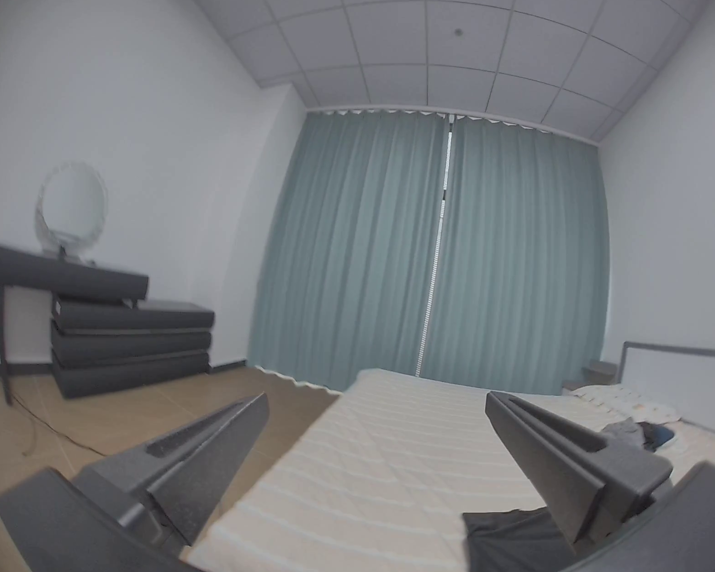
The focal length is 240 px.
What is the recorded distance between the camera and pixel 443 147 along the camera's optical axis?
6.491ft

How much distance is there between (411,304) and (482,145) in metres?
1.69

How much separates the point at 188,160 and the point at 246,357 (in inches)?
75.42

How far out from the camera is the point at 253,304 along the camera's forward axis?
89.28 inches

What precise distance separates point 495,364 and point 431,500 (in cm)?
157.8

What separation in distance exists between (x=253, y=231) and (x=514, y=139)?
106.42 inches

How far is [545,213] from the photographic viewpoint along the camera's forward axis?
1.69 metres

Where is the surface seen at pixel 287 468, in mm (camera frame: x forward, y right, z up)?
(487, -178, -448)

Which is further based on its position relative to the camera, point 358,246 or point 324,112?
point 324,112

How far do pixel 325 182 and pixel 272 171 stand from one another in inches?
21.49

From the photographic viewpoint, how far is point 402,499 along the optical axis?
1.414 ft

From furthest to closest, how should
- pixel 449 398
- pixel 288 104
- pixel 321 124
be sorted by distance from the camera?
pixel 321 124 > pixel 288 104 > pixel 449 398

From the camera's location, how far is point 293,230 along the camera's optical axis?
7.439 ft

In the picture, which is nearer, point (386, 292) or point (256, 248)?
point (386, 292)

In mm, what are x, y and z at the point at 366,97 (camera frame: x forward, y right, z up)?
(2091, 62, 1979)

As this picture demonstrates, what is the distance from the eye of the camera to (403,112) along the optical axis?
2133 millimetres

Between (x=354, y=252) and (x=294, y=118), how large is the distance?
170.1cm

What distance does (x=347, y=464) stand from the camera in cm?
54.6

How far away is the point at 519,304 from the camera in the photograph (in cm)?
168.6

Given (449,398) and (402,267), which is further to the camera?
(402,267)

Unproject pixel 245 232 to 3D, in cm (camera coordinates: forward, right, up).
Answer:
(201.5, -101.7, 47.5)

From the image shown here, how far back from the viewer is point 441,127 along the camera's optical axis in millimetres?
2003

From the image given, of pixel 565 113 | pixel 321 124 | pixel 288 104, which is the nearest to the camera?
pixel 565 113
